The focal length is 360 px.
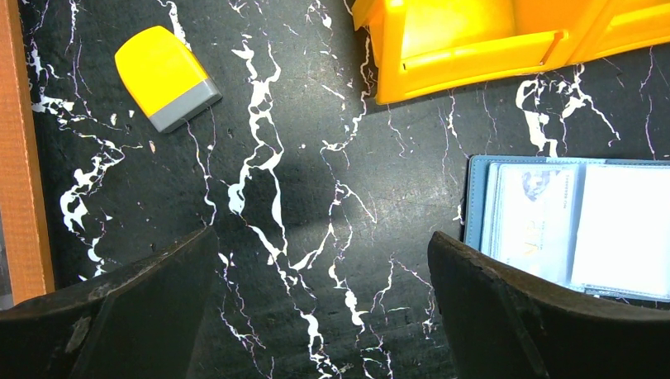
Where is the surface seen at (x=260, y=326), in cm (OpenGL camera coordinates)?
(-5.4, -10.0, -25.7)

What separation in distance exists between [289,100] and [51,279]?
0.188 meters

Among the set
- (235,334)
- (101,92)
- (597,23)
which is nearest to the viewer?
(597,23)

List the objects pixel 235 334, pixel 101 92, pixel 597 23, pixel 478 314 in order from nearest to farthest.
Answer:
pixel 478 314 → pixel 597 23 → pixel 101 92 → pixel 235 334

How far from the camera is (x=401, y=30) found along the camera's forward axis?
171mm

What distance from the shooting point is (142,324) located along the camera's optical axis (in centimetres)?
8.8

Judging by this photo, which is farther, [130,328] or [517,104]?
[517,104]

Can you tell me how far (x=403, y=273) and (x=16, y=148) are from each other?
25.7 cm

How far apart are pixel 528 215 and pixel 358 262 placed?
0.414ft

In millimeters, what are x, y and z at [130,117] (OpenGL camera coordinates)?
(-132, 46, -225)

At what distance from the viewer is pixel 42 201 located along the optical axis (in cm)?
20.9

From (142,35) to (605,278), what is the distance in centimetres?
35.5

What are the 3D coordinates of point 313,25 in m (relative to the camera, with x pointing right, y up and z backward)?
(-0.014, 0.106, -0.231)

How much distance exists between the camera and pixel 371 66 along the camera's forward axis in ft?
0.787

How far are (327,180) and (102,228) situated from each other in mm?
155

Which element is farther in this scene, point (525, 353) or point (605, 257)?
point (605, 257)

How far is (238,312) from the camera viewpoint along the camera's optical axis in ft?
0.831

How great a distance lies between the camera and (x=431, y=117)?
0.821 feet

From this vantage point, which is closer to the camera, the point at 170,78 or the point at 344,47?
the point at 170,78

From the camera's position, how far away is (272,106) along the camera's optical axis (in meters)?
0.235

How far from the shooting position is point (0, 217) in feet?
0.729

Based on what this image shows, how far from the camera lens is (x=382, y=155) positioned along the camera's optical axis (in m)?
0.250

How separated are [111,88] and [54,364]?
0.684 feet
